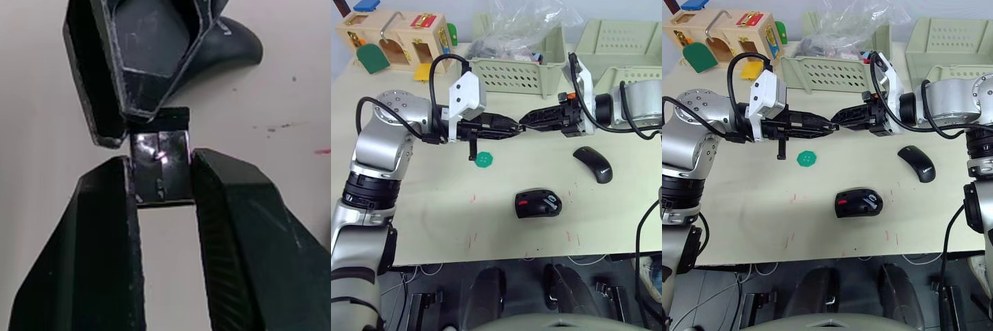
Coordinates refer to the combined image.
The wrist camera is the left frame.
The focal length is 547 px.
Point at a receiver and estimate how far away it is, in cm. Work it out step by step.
Pixel: (162, 161)
Opposite edges: (159, 115), (163, 205)
Apparent size = √((163 − 159)² + (205 − 115)²) = 90 px
True size ≈ 1.6 cm
Depth = focal length × true size ÷ apparent size = 547 × 1.6 ÷ 90 = 9.7 cm
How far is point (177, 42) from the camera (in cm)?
9.4
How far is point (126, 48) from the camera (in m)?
0.090
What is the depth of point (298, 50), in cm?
33.4
